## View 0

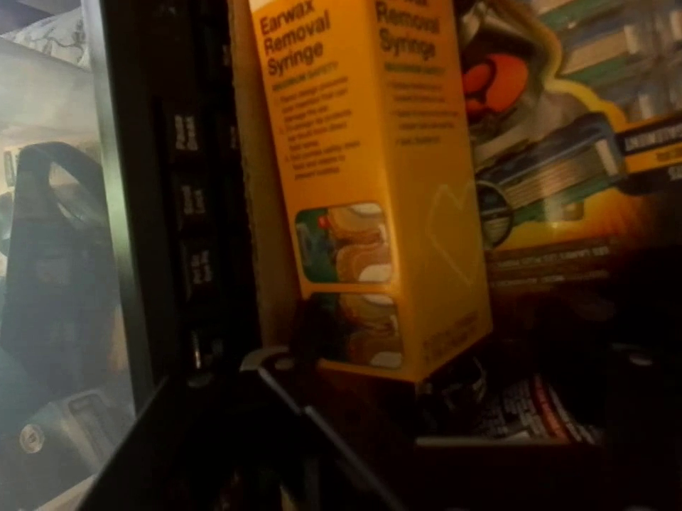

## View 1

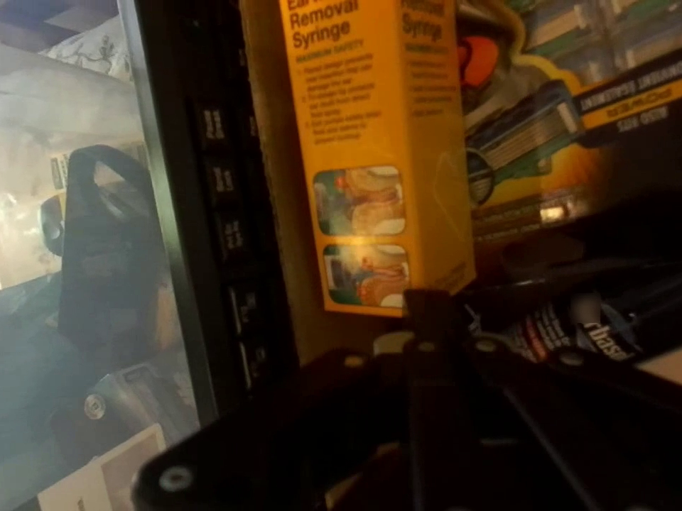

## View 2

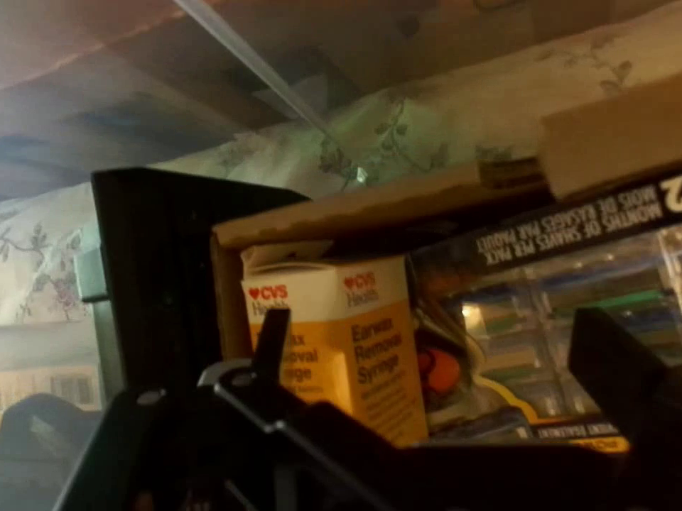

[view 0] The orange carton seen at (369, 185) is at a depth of 135 millimeters.
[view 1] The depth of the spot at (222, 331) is 172 millimeters.
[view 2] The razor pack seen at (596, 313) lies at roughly 148 millimeters from the camera.
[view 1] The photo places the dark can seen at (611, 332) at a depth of 172 millimeters.
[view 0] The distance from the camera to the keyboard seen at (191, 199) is 143 millimeters.
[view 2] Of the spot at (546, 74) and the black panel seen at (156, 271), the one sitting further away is the spot at (546, 74).
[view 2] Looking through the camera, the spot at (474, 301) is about 185 millimeters away.
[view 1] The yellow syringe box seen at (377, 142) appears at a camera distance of 164 millimeters.
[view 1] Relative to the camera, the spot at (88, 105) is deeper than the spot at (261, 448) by 293 millimeters.
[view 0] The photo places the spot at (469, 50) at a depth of 156 millimeters.
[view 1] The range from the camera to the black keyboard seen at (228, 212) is 174 millimeters.
